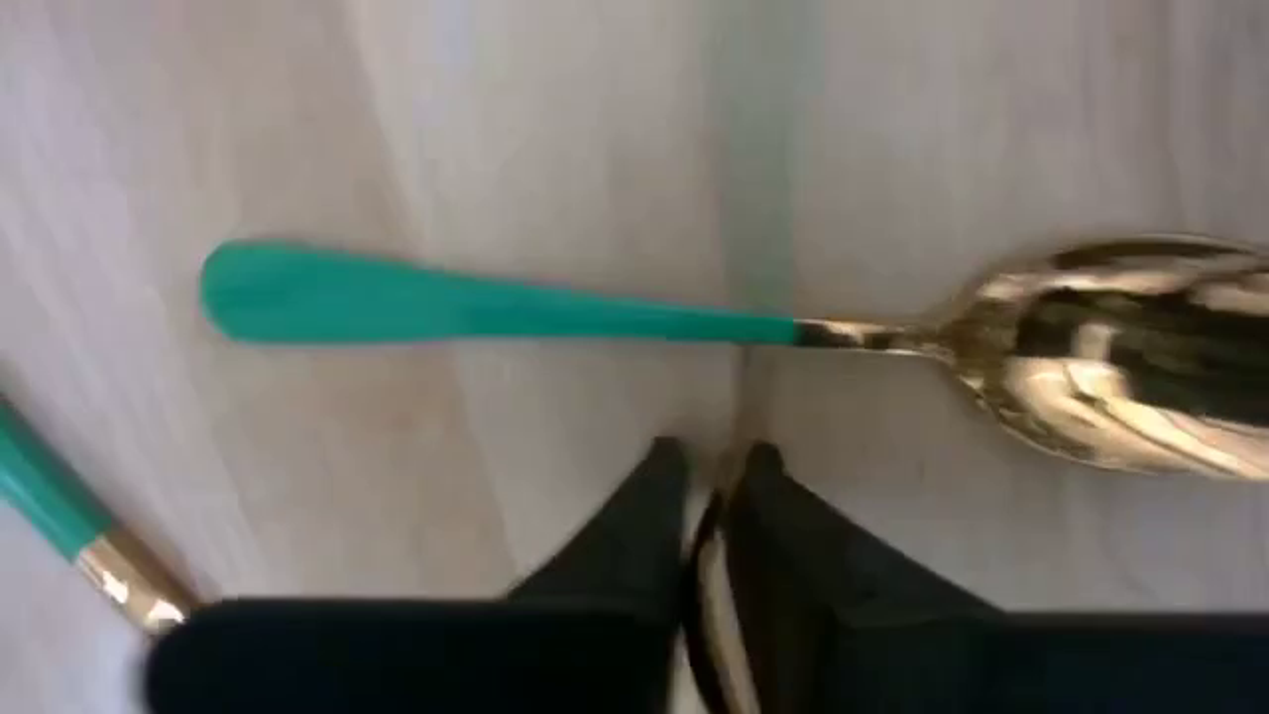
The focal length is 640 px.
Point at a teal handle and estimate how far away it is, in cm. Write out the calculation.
Location: (288, 294)
Endpoints: (204, 288), (795, 325)
Span in the image = sqrt((795 - 204)**2 + (325 - 288)**2) = 592 px
Real span ~ 9.5 cm
Distance = focal length * real span / span in the image = 640 * 9.5 / 592 = 10.3 cm
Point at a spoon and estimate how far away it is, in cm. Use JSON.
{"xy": [1103, 344], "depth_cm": 8.6}
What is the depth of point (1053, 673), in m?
0.035
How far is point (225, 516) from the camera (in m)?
0.114
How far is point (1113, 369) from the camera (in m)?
0.087
